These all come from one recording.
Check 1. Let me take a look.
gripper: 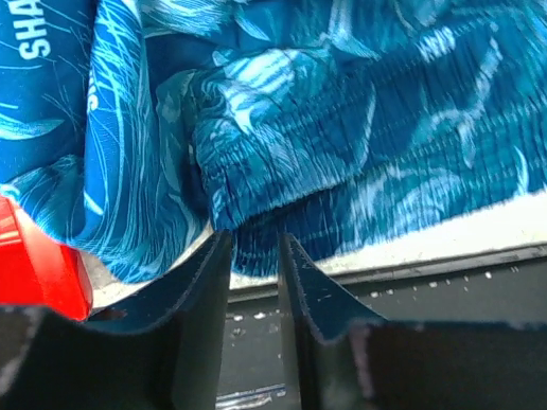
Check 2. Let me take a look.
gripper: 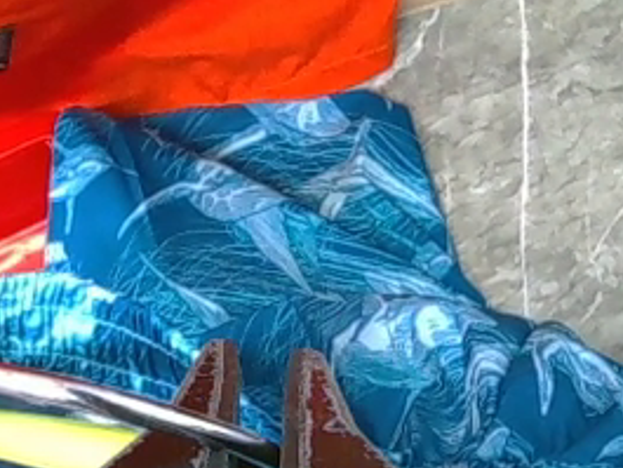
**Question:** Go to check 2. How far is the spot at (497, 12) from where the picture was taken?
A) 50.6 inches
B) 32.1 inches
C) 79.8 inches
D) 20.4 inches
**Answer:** D)

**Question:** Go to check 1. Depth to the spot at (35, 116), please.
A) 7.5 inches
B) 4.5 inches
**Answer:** B)

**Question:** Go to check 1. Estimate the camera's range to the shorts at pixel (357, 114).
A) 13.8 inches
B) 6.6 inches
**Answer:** B)

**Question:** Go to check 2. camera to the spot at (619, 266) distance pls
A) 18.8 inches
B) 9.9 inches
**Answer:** A)

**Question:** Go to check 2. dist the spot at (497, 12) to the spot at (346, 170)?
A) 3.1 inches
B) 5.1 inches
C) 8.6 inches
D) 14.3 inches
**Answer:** B)

